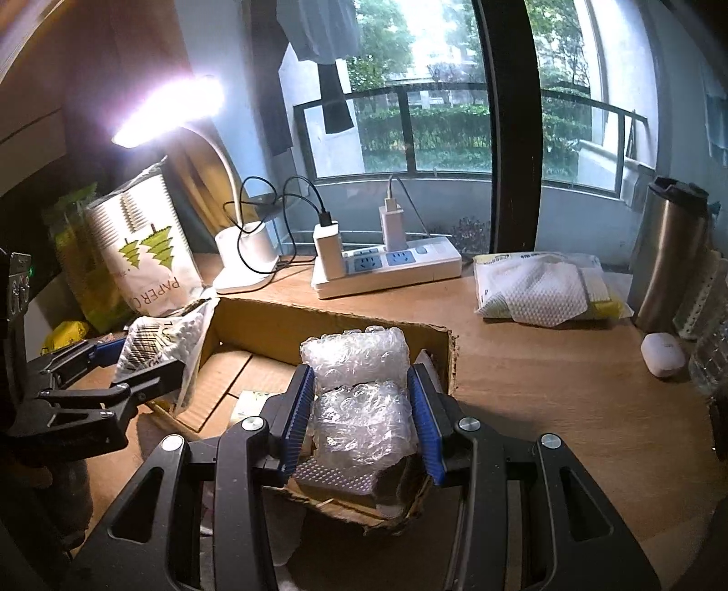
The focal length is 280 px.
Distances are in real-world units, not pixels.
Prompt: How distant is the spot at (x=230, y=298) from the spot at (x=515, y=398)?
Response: About 27.2 centimetres.

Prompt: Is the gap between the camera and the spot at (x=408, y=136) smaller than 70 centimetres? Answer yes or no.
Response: Yes.

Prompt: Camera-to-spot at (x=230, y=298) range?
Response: About 25.2 centimetres.

